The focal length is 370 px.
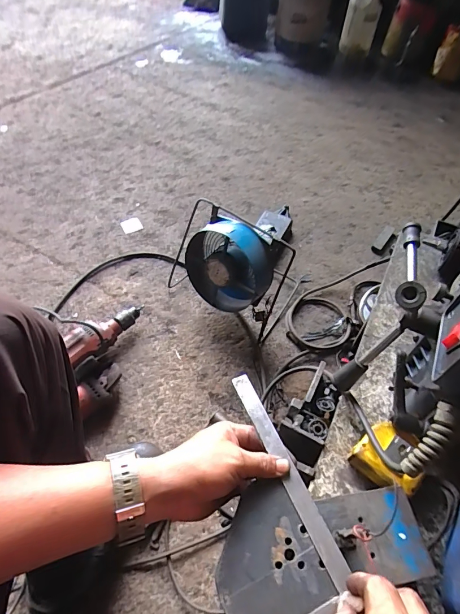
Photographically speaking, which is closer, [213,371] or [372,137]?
[213,371]

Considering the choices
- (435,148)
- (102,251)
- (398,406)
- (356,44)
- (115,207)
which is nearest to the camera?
(398,406)

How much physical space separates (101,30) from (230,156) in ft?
4.64

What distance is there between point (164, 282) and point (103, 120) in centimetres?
90.6

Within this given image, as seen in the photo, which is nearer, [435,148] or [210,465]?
[210,465]

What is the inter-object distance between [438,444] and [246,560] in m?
0.20

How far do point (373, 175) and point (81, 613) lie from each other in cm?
140.4

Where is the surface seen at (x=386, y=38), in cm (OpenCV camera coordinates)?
(75.6, -129.6, 178.0)

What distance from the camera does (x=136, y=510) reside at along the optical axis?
0.31 m

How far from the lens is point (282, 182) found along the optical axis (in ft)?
4.17

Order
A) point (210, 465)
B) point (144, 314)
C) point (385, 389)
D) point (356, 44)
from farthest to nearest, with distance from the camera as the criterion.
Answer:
point (356, 44), point (144, 314), point (385, 389), point (210, 465)

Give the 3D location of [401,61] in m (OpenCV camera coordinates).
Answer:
(0.812, -1.162, 1.747)

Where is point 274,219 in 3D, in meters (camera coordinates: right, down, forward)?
(0.134, -0.261, 1.105)

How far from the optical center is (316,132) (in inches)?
57.25

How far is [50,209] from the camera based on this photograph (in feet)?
3.93

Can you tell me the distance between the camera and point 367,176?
51.03 inches

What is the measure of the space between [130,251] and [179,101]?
2.679 feet

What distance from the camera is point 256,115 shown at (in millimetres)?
1491

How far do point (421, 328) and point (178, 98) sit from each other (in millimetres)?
1492

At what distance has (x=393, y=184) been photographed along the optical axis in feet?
4.26

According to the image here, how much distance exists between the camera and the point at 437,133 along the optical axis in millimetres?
1471

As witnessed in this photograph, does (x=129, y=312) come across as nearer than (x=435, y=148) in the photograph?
Yes

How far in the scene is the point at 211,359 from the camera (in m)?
0.87
